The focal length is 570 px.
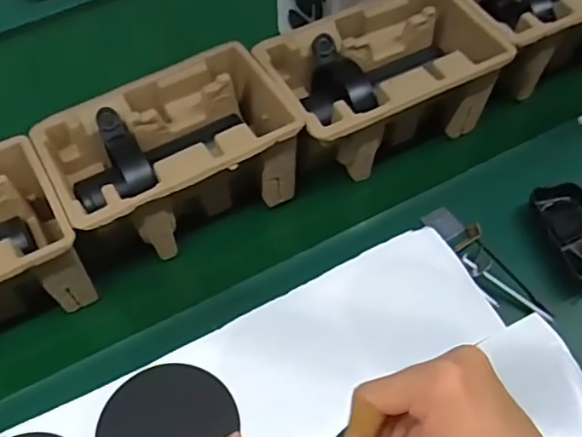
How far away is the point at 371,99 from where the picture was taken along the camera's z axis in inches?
22.88

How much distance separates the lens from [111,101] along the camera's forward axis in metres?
0.56

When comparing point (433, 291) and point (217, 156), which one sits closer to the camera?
point (433, 291)

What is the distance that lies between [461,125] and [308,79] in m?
0.18

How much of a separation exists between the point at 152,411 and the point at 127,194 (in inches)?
8.29

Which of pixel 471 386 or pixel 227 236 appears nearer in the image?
pixel 471 386

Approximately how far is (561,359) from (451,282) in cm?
9.4

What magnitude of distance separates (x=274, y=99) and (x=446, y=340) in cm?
28.8

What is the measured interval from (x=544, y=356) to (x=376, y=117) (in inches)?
10.35

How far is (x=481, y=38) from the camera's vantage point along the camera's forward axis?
602 millimetres

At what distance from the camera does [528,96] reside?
68.7 centimetres

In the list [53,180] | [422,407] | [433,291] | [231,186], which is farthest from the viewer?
[231,186]

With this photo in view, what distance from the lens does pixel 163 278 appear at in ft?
1.92

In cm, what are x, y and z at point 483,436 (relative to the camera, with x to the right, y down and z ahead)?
(8.1, 9.2, 23.0)

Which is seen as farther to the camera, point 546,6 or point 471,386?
point 546,6

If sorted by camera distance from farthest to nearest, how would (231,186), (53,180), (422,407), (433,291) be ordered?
1. (231,186)
2. (53,180)
3. (433,291)
4. (422,407)

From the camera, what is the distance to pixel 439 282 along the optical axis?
428mm

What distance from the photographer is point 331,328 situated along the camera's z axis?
409 mm

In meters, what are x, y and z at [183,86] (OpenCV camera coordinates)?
(-0.108, -0.128, 0.595)

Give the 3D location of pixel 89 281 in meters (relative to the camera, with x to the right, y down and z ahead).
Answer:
(-0.194, 0.063, 0.544)

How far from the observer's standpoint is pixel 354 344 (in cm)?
40.2

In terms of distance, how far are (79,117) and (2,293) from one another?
0.592 feet

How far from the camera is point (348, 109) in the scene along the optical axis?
541mm
